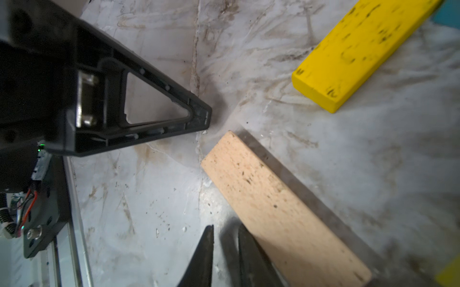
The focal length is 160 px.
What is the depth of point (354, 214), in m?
0.079
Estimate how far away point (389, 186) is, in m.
0.076
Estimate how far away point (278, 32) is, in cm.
12.1
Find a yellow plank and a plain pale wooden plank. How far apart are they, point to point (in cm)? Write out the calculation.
Yellow plank: at (379, 23), depth ≈ 8.1 cm
Plain pale wooden plank: at (313, 259), depth ≈ 7.0 cm
Gap across the image ≈ 11.1 cm
Depth gap = 8.1 - 7.0 = 1.1 cm
Total distance = sqrt(gap across the image^2 + depth gap^2) = sqrt(11.1^2 + 1.1^2) = 11.2 cm
